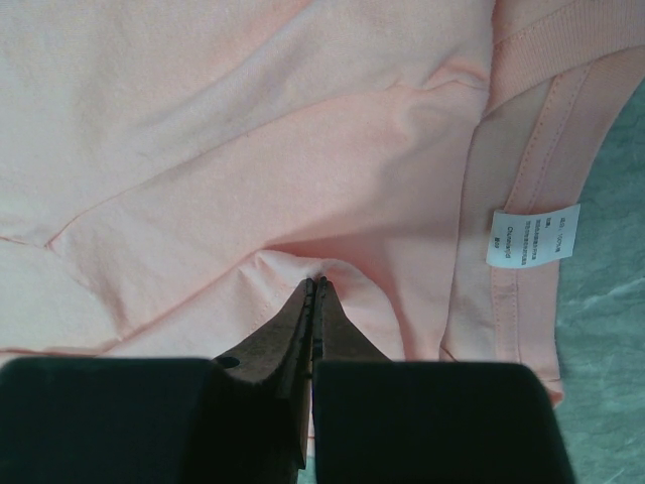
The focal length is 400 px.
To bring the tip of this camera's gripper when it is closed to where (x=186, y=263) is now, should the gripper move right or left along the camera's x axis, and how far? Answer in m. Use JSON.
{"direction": "left", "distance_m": 0.071}

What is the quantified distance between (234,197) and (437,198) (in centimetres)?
9.3

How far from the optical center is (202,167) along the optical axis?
184 mm

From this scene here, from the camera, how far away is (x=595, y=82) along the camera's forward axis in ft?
0.459

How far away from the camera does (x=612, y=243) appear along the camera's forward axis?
165mm

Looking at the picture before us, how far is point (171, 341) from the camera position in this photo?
0.758ft

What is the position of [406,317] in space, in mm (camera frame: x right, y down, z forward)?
(38, 39, 200)

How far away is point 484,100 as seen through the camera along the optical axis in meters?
0.145

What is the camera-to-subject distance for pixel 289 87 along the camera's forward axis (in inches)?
6.28

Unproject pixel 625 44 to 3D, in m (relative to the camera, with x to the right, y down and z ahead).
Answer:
(0.100, -0.066, 0.133)

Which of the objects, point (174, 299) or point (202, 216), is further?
point (174, 299)

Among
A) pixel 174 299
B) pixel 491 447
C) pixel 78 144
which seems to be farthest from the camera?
pixel 174 299

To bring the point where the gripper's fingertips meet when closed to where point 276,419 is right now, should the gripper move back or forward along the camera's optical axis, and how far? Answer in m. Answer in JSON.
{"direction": "back", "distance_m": 0.096}

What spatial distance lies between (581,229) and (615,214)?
0.53 inches

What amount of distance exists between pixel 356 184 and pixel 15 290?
0.748 feet

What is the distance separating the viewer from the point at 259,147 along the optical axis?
0.174 meters

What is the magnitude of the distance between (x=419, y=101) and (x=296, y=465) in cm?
12.9

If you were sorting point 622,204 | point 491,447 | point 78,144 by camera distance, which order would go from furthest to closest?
1. point 78,144
2. point 622,204
3. point 491,447

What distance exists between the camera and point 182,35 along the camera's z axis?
0.158 m

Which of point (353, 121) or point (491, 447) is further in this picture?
point (353, 121)

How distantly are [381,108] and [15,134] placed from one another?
17.9cm

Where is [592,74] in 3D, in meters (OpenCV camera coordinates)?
(0.093, -0.059, 0.139)

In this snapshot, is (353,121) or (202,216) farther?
(202,216)

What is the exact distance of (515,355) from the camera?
0.651 ft

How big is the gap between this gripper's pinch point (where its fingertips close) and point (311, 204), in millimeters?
48

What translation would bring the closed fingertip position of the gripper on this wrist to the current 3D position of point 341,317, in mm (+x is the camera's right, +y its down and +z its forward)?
(8, 2, -45)

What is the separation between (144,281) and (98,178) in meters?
0.061
